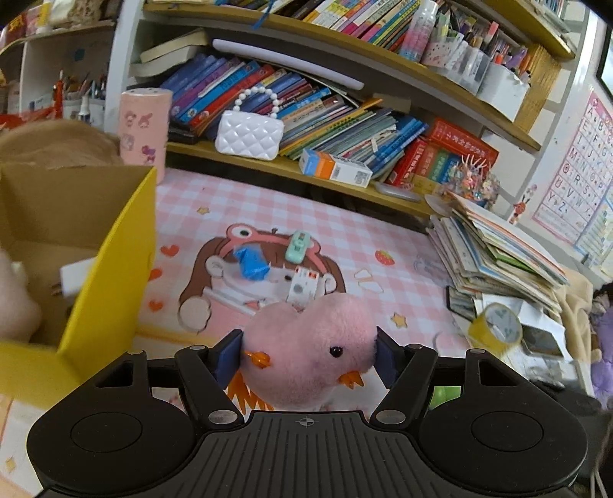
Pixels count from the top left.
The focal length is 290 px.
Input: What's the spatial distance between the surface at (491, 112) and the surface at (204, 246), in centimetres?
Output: 61.2 cm
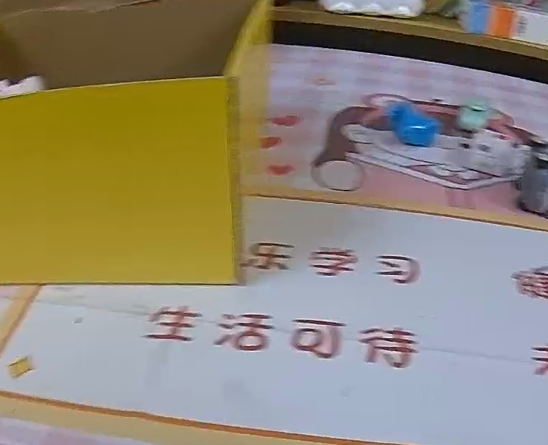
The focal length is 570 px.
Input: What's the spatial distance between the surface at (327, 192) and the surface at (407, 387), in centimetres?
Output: 17.7 cm
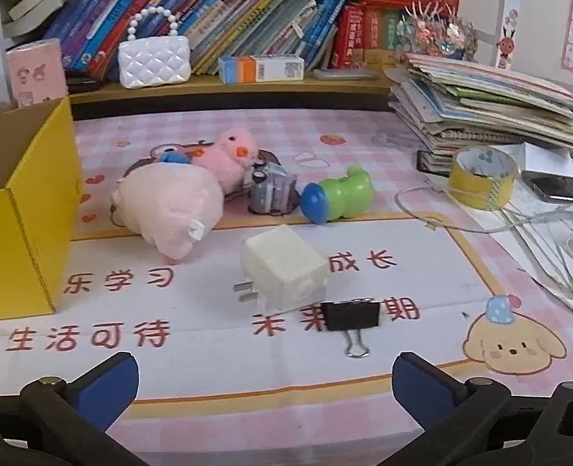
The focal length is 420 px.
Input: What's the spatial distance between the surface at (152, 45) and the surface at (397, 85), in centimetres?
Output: 44.7 cm
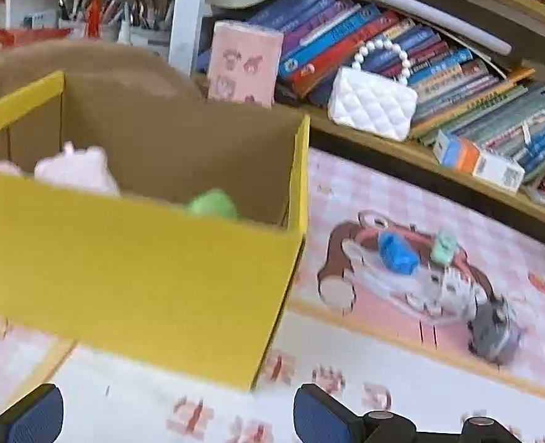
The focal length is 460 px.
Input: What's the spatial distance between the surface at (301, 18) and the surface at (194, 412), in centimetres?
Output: 63.2 cm
